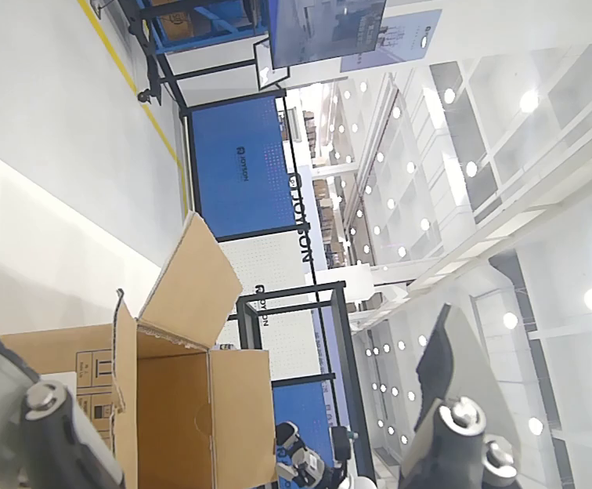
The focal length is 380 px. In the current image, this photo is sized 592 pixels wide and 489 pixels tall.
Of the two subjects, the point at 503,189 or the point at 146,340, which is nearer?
the point at 146,340

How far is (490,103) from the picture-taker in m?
5.15

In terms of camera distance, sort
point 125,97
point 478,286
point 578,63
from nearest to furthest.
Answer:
point 125,97 < point 578,63 < point 478,286

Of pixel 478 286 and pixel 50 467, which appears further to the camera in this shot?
pixel 478 286

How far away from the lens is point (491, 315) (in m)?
5.74

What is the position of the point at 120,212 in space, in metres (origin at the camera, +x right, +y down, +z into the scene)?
(-0.999, -0.187, 2.091)

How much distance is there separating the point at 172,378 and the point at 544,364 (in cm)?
588.0

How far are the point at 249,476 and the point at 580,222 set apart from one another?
5.53 metres

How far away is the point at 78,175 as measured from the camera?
171.0 cm

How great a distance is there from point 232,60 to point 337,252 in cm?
357.1

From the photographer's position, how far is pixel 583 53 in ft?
14.59

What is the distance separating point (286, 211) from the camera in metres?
3.58

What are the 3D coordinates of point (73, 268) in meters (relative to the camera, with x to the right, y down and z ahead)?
(-0.320, 0.032, 0.509)

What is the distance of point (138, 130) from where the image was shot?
2621 mm

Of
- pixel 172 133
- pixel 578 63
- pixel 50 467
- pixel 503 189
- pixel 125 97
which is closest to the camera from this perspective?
pixel 50 467

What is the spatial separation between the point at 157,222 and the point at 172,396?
2271mm

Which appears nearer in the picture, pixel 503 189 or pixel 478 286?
pixel 503 189

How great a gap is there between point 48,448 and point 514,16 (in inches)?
183.26

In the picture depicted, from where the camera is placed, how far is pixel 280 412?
10.215ft

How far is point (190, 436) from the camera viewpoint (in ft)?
1.82

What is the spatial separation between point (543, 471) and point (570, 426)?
0.69 metres

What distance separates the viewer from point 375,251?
6.50 meters

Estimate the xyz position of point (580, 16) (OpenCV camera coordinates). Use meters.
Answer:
(2.624, -2.105, 3.748)
